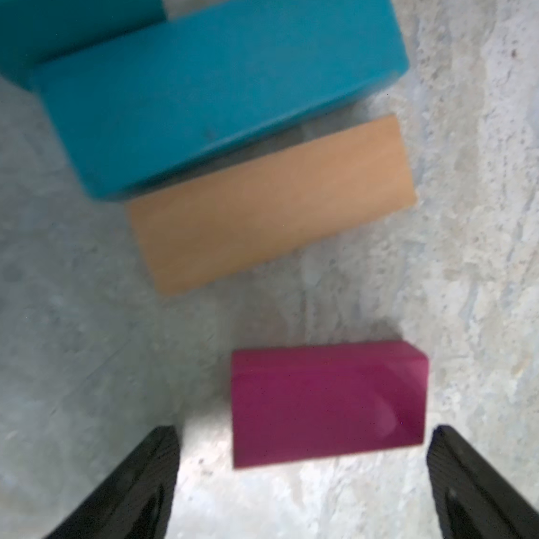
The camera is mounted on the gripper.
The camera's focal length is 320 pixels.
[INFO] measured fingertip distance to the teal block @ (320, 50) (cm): 10.1
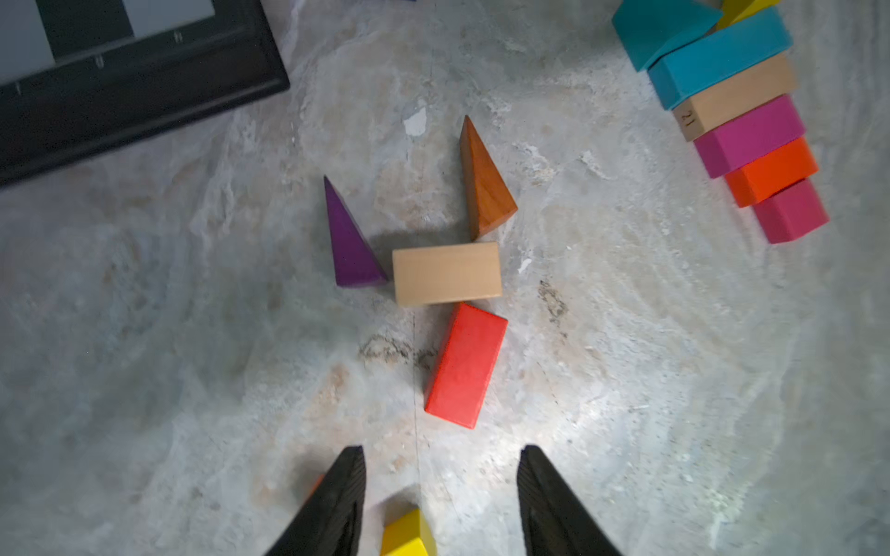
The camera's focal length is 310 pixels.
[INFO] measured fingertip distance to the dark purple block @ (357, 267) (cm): 10.2
